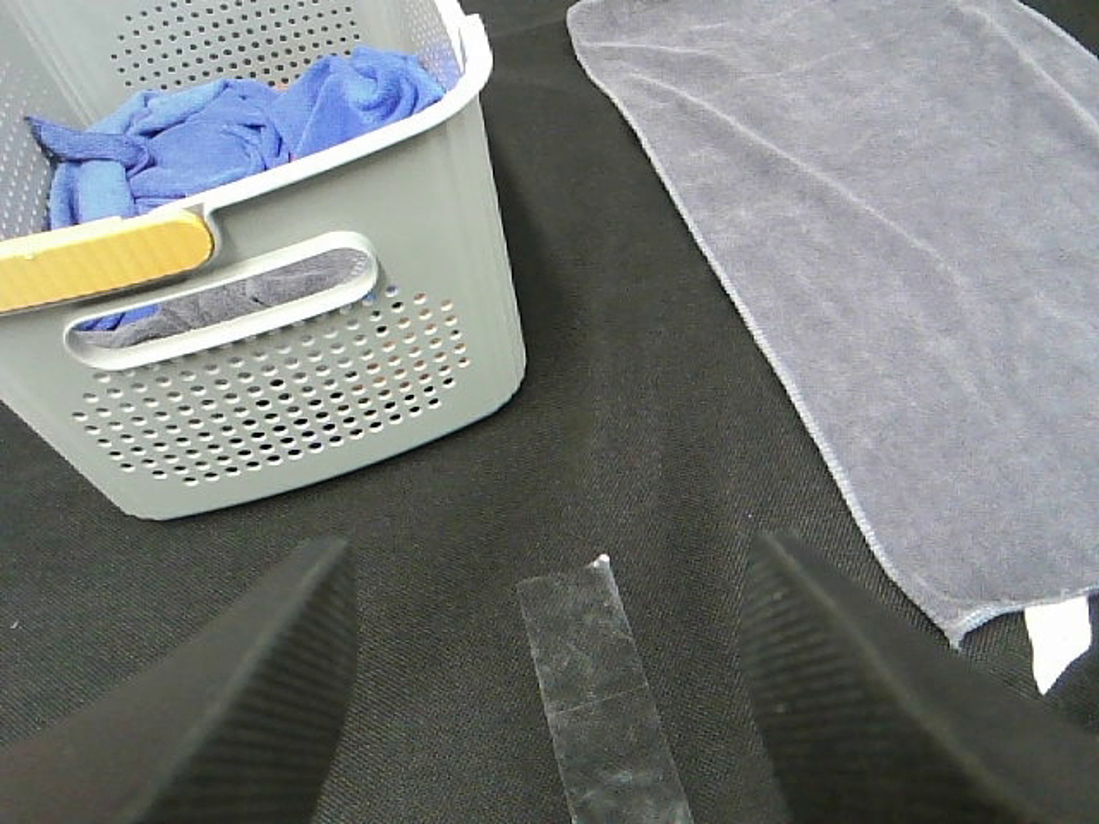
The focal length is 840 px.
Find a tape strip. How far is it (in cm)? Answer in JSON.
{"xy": [595, 687], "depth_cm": 36.1}
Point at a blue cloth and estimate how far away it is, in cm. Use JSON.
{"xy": [242, 112], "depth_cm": 55.1}
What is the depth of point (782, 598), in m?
0.104
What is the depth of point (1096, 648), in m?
0.345
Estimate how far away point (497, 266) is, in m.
0.397
